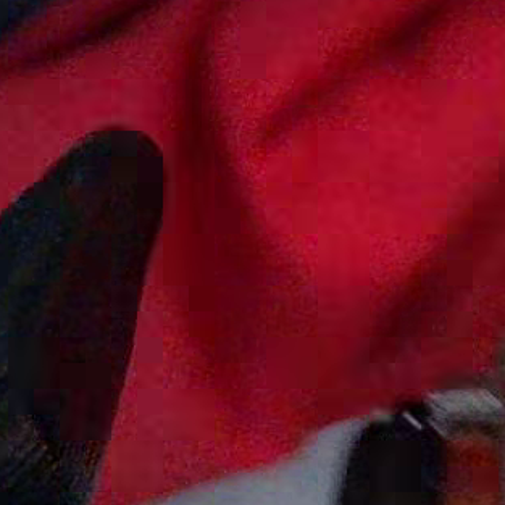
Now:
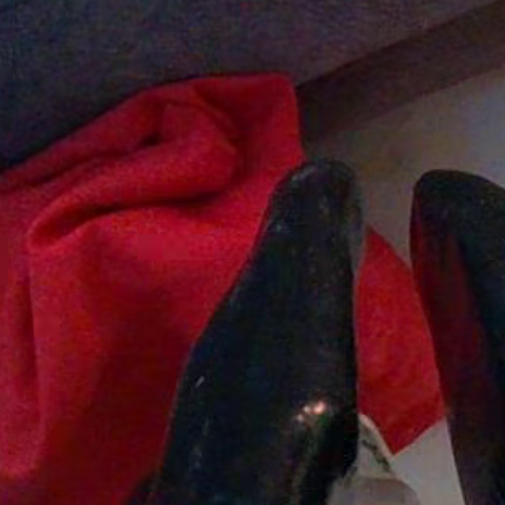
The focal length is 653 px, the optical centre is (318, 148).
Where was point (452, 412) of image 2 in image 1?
on the gripper
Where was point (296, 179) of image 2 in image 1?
on the gripper
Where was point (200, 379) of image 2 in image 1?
on the gripper
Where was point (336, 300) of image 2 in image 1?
on the gripper
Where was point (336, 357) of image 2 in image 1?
on the gripper
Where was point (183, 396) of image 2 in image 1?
on the gripper
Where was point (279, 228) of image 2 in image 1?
on the gripper
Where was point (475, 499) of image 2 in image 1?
on the gripper
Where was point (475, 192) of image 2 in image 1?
on the gripper
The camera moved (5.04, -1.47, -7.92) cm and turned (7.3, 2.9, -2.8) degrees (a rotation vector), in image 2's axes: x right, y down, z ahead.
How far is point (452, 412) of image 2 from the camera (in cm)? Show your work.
Same point in image 1: it moves with the camera, so can't triangulate
Depth by eye ≈ 8.0 cm
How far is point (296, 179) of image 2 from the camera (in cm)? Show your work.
Same point in image 1: it moves with the camera, so can't triangulate
Depth by eye ≈ 8.6 cm
